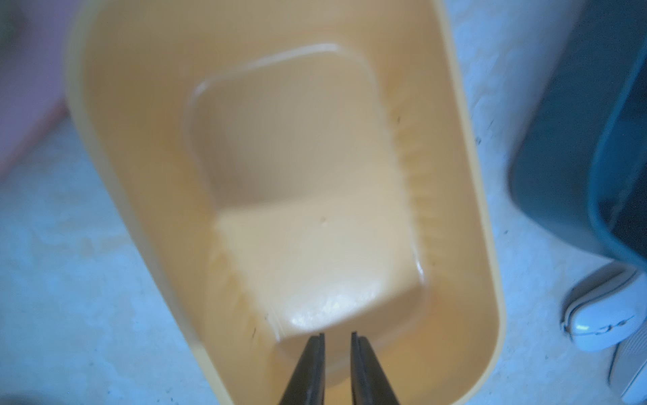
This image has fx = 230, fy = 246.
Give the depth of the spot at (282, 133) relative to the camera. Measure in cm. It's roughly 15.2 centimeters from the lens.
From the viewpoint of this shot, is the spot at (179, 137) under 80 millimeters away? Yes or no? No.
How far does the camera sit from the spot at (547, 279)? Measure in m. The camera is 0.226 meters from the spot at (547, 279).
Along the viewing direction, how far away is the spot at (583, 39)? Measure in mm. Maybe 184 millimeters.
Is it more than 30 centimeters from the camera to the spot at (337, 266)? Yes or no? No.
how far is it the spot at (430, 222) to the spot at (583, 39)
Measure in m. roughly 0.189 meters
